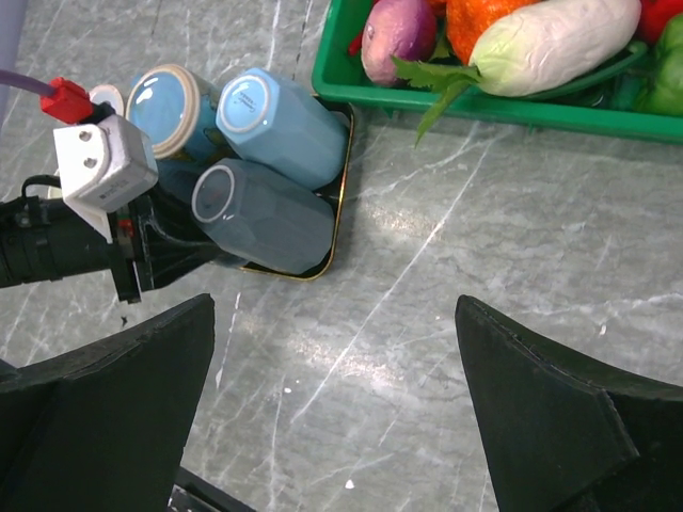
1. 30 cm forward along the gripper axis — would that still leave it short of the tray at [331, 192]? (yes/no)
no
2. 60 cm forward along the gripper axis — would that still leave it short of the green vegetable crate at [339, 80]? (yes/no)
no
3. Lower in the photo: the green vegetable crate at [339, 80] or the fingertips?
the fingertips
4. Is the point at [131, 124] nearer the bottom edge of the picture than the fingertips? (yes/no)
no
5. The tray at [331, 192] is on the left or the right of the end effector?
left
